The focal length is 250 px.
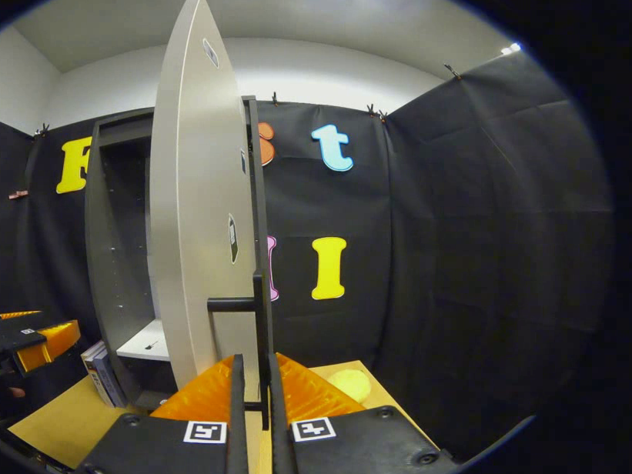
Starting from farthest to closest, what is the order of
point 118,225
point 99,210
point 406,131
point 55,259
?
1. point 406,131
2. point 55,259
3. point 118,225
4. point 99,210

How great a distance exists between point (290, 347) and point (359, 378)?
0.430 metres

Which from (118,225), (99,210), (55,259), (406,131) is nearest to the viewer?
(99,210)

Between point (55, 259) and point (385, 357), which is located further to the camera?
point (385, 357)

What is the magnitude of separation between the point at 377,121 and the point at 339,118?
21.0 centimetres

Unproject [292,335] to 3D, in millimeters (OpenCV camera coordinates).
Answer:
(-77, 450, 924)

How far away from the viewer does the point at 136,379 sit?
340 mm

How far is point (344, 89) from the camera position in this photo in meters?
1.118

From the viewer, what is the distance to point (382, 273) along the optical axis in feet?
3.452

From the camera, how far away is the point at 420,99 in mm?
789

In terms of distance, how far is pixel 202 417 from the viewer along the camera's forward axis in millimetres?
61

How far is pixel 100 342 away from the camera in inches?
15.96

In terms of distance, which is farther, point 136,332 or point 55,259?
point 55,259

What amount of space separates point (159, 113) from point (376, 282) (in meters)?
1.047

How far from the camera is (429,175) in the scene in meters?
0.855

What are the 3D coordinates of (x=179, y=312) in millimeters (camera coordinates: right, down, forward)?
(-64, 42, 101)

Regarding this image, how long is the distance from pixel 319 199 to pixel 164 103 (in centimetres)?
86.2

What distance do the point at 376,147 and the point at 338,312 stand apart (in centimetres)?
83.7

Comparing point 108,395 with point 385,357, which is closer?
point 108,395

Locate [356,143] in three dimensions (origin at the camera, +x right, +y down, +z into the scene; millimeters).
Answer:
(199, -463, 1028)

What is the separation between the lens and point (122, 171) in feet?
1.169

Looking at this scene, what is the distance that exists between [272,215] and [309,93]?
29.58 inches

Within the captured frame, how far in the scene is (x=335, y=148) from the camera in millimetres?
977
